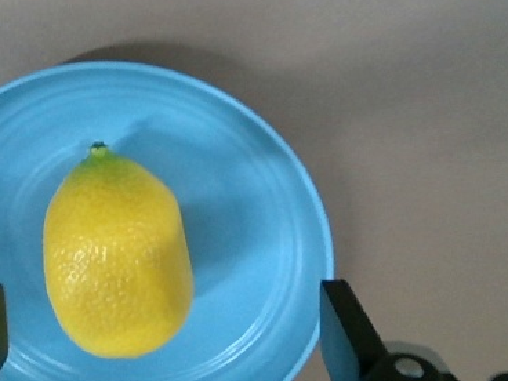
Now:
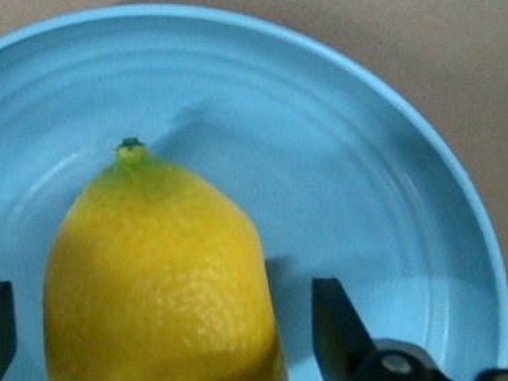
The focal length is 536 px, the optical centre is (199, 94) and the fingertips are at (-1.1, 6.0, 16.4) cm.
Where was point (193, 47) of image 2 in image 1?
[140, 84]
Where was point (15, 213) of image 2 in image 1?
[23, 186]
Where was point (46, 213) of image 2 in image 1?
[44, 186]
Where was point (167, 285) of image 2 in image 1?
[114, 231]
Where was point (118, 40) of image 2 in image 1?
[92, 78]
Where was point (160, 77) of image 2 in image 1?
[120, 101]
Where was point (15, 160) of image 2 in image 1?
[24, 152]
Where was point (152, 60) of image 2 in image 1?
[114, 90]
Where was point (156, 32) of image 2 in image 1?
[115, 75]
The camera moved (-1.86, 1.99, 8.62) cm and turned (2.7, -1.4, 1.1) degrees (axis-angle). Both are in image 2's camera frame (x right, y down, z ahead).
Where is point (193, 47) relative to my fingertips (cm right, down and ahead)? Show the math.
Match in image 1: (140, 84)
Lens distortion: small
With the camera's turn undone = (140, 84) rotated by (-2.7, 1.4, -1.1) degrees = (153, 110)
Disparity in y = 110 - 47 = 63 px
Pixels from centre = 110 - 94 = 16 px
Depth = (focal length * move down - pixels from centre * move ahead) / disparity = (536 * 1.99 - 16 * 8.62) / 63 = (1066.64 - 137.92) / 63 = 928.72 / 63 = 14.7 cm
Right of the camera = (x - centre x) * depth / focal length = (193 - 199) * 14.7 / 536 = -0.2 cm
Down from the camera = (y - centre y) * depth / focal length = (47 - 94) * 14.7 / 536 = -1.3 cm
From the fingertips = (right, down, depth) - fingertips = (-0.2, -1.3, 14.7) - (-1.1, 6.0, 16.4) = (0.9, -7.3, -1.7) cm
Between the fingers? no
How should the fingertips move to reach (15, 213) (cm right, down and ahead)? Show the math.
Match in image 1: (23, 186)
Lens distortion: small
With the camera's turn undone = (23, 186) rotated by (-2.7, 1.4, -1.1) degrees = (38, 215)
Disparity in x = 38 - 15 = 23 px
Pixels from centre = 38 - 199 = -161 px
Depth = (focal length * move right - pixels from centre * move ahead) / disparity = (536 * (-1.86) - (-161) * 8.62) / 23 = (-996.96 - (-1387.82)) / 23 = 390.86 / 23 = 17.0 cm
Right of the camera = (x - centre x) * depth / focal length = (15 - 199) * 17.0 / 536 = -5.8 cm
Down from the camera = (y - centre y) * depth / focal length = (213 - 94) * 17.0 / 536 = 3.8 cm
From the fingertips = (right, down, depth) - fingertips = (-5.8, 3.8, 17.0) - (-1.1, 6.0, 16.4) = (-4.7, -2.2, 0.6) cm
Between the fingers? no
